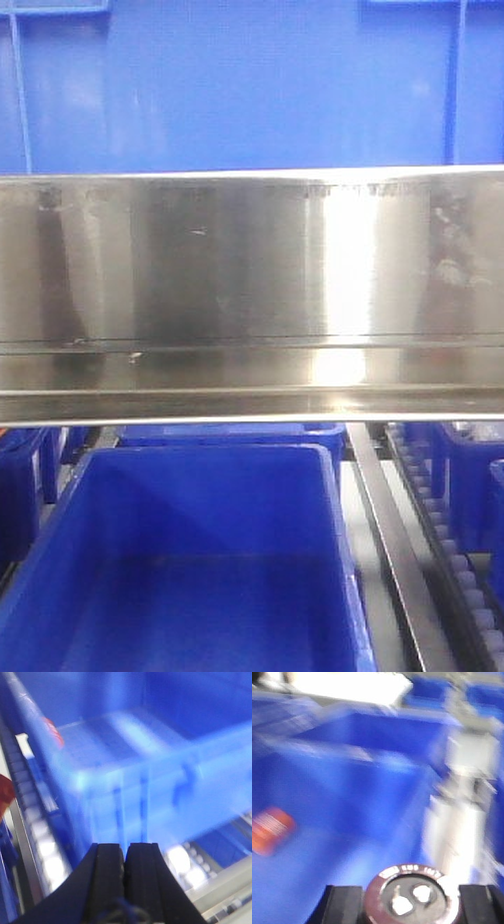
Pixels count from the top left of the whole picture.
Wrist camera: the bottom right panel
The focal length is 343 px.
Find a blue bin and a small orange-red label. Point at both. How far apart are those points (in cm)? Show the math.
Blue bin: pixel (294, 869), depth ≈ 55.6 cm
Small orange-red label: pixel (266, 830), depth ≈ 59.5 cm
Gap across the image ≈ 8.6 cm
Depth gap = 59.5 - 55.6 = 3.9 cm
Distance = √(gap across the image² + depth gap²) = √(8.6² + 3.9²) = 9.4 cm
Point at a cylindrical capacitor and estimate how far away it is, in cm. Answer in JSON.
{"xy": [411, 905], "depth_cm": 10.0}
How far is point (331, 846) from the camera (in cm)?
61.7
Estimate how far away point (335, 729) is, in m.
0.94
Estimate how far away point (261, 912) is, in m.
0.48
